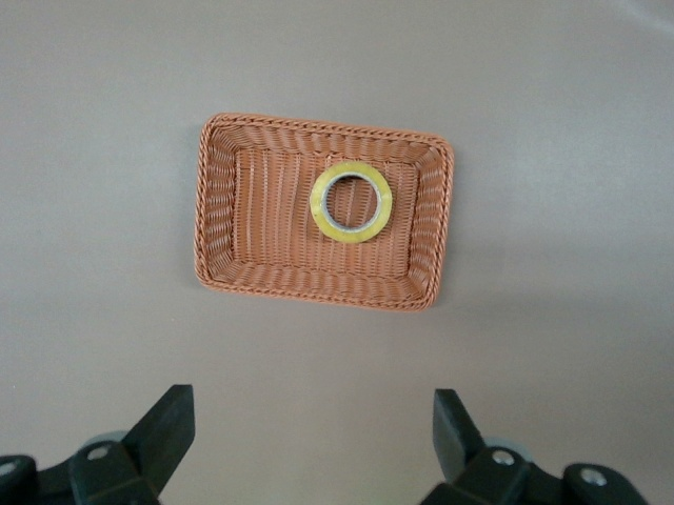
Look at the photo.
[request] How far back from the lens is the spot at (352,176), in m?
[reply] It's 0.610 meters away.
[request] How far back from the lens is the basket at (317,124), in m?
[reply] It's 0.547 meters away.
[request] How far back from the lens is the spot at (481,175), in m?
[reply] It's 0.608 meters away.
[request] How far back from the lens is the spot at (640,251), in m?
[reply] It's 0.616 meters away.
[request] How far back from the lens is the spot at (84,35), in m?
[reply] It's 0.595 meters away.
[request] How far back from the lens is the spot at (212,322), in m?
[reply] It's 0.648 meters away.
